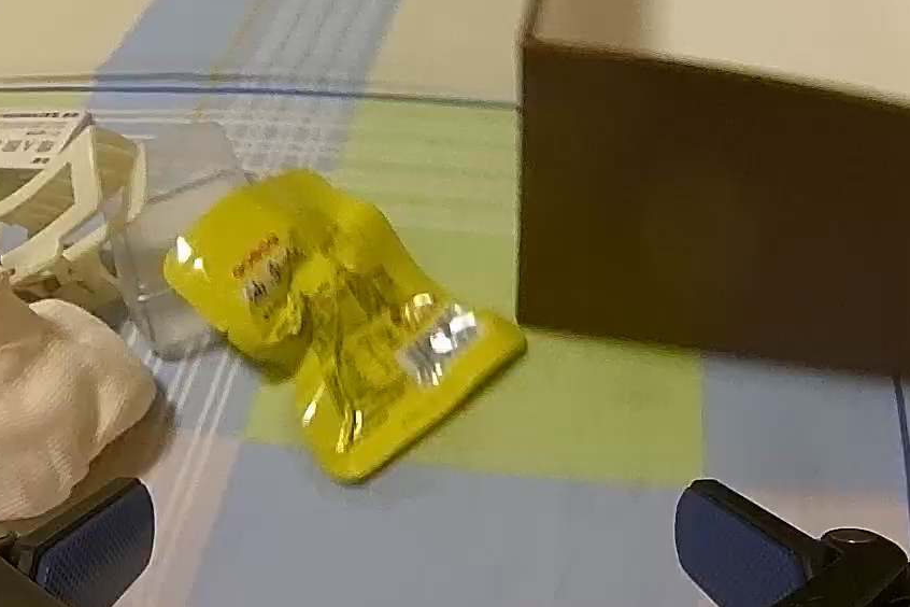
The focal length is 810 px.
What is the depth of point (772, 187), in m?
0.197
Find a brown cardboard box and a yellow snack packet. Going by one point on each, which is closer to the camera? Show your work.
Brown cardboard box: pixel (849, 104), depth ~ 17.0 cm
Yellow snack packet: pixel (299, 270), depth ~ 27.0 cm
Comparison: 17.0 < 27.0
Closer: brown cardboard box
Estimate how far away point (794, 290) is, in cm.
22.6
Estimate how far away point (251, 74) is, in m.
0.377
